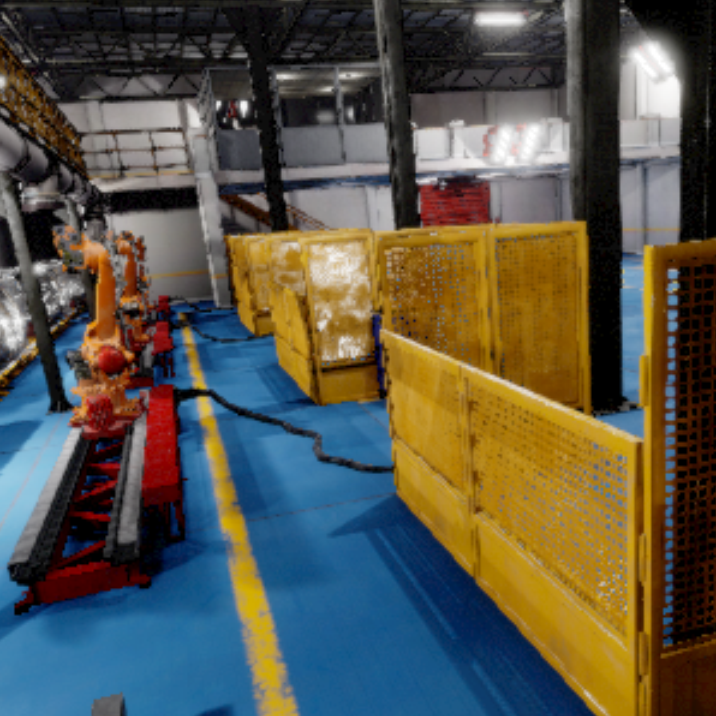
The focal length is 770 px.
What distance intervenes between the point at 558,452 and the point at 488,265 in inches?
136

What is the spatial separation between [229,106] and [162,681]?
3546cm

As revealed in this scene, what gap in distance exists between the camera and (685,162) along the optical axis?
3.04 m

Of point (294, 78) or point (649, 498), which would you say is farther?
point (294, 78)

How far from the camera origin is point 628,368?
11.2 meters

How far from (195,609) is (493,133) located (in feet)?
82.5

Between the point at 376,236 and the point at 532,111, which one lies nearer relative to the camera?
the point at 376,236

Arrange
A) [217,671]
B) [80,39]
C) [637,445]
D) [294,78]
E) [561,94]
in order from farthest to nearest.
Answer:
[561,94]
[80,39]
[294,78]
[217,671]
[637,445]

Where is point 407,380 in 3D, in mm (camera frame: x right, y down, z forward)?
(426, 213, 6203)

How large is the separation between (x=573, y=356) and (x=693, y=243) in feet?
14.8

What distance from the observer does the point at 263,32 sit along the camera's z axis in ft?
73.5

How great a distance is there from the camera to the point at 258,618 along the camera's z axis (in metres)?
4.94

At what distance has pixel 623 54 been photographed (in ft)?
108

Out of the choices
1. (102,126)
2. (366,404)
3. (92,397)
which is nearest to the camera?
(92,397)

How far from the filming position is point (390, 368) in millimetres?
6681

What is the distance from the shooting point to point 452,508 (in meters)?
5.43

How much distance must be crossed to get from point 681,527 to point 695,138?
1545mm

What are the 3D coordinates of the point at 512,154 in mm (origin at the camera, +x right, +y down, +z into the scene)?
(5692, -7062, 28088)

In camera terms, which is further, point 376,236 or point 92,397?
point 376,236

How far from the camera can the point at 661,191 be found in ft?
106

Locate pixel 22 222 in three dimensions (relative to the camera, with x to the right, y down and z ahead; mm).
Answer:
(-4594, -1791, 11760)

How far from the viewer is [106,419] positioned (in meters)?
9.01

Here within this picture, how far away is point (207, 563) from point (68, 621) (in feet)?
3.48
